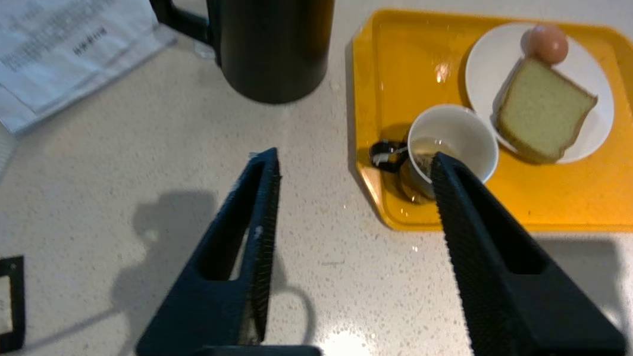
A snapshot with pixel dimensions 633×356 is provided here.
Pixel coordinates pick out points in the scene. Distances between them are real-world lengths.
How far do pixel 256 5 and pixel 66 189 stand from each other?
282 mm

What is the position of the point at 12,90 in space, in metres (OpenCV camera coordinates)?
(-0.334, -0.097, 0.426)

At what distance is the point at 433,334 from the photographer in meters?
0.405

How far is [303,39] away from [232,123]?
13.8cm

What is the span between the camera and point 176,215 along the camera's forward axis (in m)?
0.417

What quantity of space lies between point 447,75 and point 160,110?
36.7 cm

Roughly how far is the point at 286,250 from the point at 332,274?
2.20 inches

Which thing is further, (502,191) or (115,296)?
(502,191)

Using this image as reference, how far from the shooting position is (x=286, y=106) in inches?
18.62

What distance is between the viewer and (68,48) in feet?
1.498

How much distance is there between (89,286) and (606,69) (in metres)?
0.714

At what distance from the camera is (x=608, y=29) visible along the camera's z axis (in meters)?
0.552

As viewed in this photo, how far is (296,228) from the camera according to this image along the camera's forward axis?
0.426m

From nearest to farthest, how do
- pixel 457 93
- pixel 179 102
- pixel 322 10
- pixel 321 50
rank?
pixel 322 10 < pixel 321 50 < pixel 179 102 < pixel 457 93

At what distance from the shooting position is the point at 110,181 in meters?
0.421

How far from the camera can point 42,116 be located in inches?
16.52

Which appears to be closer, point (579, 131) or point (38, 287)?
point (38, 287)

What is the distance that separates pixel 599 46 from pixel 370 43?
0.356 meters

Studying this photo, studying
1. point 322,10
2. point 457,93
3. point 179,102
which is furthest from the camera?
point 457,93

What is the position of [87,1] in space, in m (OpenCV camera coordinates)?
(-0.285, -0.220, 0.482)

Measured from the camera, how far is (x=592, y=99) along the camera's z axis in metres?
0.493

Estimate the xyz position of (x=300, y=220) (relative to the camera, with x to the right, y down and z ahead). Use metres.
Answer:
(-0.017, 0.047, 0.429)
